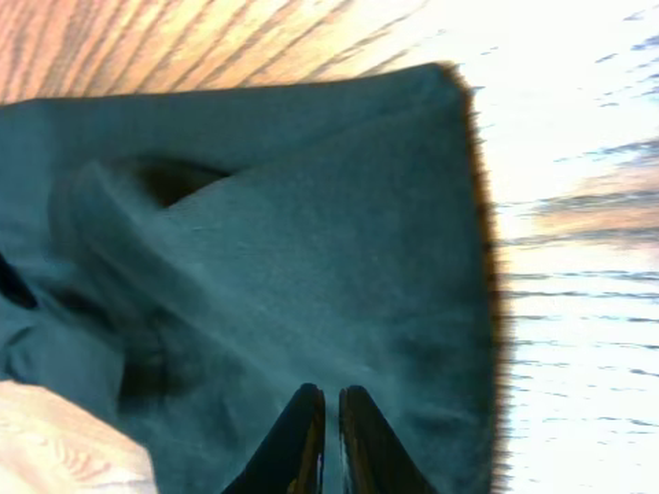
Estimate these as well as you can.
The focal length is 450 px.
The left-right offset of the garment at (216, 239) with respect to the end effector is 4 centimetres left.
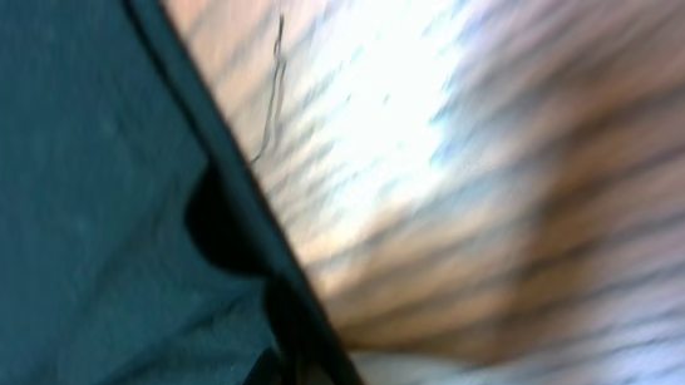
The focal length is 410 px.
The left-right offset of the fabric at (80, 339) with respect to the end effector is 8 centimetres left.
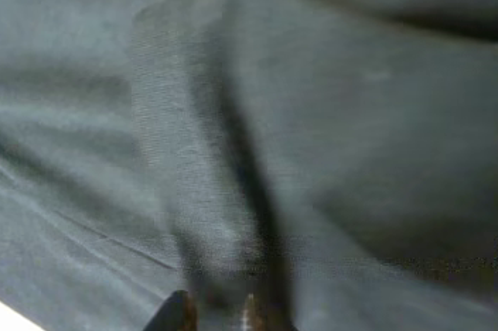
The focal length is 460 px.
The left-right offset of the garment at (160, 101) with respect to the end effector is 2 centimetres left.
